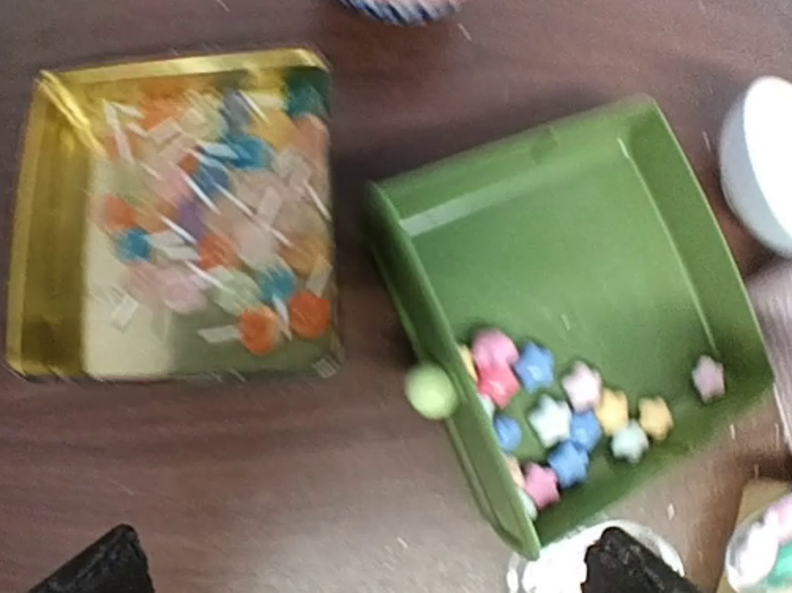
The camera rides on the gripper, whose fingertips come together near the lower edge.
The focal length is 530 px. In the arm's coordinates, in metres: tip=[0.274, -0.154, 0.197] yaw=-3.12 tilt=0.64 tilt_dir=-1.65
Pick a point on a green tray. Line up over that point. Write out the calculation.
Green tray: pixel (567, 235)
Where the gripper would land: (340, 461)
Offset right in the picture ≈ 0.137 m
Offset up in the picture ≈ 0.130 m
Picture right, in the arm's axes = (cos(yaw), sin(yaw)) = (cos(-3.12), sin(-3.12)) = (-1.000, -0.022)
Picture up, in the arm's axes = (-sin(yaw), cos(yaw)) = (0.022, -1.000)
Move = offset right × picture right + offset up × picture up = 0.137 × (-1.000, -0.022) + 0.130 × (0.022, -1.000) = (-0.134, -0.133) m
Goal = tip + move = (0.274, -0.154) + (-0.134, -0.133) = (0.140, -0.287) m
Distance to move = √((-0.134)² + (-0.133)²) = 0.189 m
Lined up before moving (within 0.02 m)? 0.189 ≥ 0.02, so no
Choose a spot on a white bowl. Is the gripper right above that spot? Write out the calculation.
White bowl: pixel (784, 172)
Where the gripper would land: (340, 461)
Offset right in the picture ≈ 0.305 m
Offset up in the picture ≈ 0.174 m
Picture right, in the arm's axes = (cos(yaw), sin(yaw)) = (cos(-3.12), sin(-3.12)) = (-1.000, -0.022)
Picture up, in the arm's axes = (-sin(yaw), cos(yaw)) = (0.022, -1.000)
Move = offset right × picture right + offset up × picture up = 0.305 × (-1.000, -0.022) + 0.174 × (0.022, -1.000) = (-0.301, -0.181) m
Goal = tip + move = (0.274, -0.154) + (-0.301, -0.181) = (-0.027, -0.335) m
Distance to move = √((-0.301)² + (-0.181)²) = 0.351 m
Lined up (within 0.02 m)? 0.351 ≥ 0.02, so no
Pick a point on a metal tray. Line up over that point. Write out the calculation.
Metal tray: pixel (175, 243)
Where the gripper would land: (340, 461)
Offset right in the picture ≈ -0.093 m
Offset up in the picture ≈ 0.117 m
Picture right, in the arm's axes = (cos(yaw), sin(yaw)) = (cos(-3.12), sin(-3.12)) = (-1.000, -0.022)
Picture up, in the arm's axes = (-sin(yaw), cos(yaw)) = (0.022, -1.000)
Move = offset right × picture right + offset up × picture up = -0.093 × (-1.000, -0.022) + 0.117 × (0.022, -1.000) = (0.096, -0.115) m
Goal = tip + move = (0.274, -0.154) + (0.096, -0.115) = (0.370, -0.269) m
Distance to move = √(0.096² + (-0.115)²) = 0.150 m
Lined up before moving (within 0.02 m)? 0.150 ≥ 0.02, so no
